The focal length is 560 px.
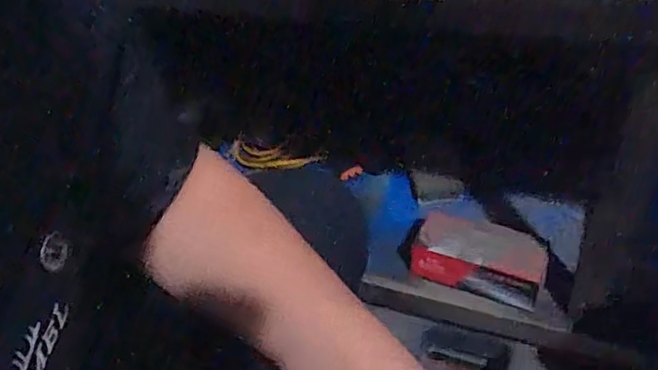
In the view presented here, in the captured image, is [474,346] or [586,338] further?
[474,346]

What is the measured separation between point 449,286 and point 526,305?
0.098 metres

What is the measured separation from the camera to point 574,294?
0.682 metres

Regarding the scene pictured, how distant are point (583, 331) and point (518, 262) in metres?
0.114

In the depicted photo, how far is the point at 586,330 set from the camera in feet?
2.275

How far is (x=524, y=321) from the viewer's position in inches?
28.34

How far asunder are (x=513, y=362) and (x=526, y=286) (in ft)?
0.415

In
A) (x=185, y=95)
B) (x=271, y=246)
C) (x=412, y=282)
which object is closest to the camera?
(x=271, y=246)

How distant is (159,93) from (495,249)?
0.457m

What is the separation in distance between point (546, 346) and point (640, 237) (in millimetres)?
181

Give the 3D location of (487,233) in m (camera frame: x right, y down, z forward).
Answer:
(0.214, 0.066, 0.750)

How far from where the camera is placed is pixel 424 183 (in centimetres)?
77.2

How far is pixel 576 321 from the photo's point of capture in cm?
69.6

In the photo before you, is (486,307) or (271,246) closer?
(271,246)

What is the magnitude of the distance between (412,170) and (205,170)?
1.410ft

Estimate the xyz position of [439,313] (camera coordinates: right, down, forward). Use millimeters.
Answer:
(152, 177, 770)

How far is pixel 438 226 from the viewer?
0.779 metres

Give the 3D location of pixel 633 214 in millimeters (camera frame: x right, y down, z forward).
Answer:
(362, 35, 663)

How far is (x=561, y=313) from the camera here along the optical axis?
701 mm

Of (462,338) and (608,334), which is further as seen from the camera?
(462,338)

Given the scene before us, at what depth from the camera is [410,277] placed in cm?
77.2

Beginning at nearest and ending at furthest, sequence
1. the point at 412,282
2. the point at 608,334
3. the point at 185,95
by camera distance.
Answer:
the point at 185,95 → the point at 608,334 → the point at 412,282

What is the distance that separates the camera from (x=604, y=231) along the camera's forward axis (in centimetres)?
68.1
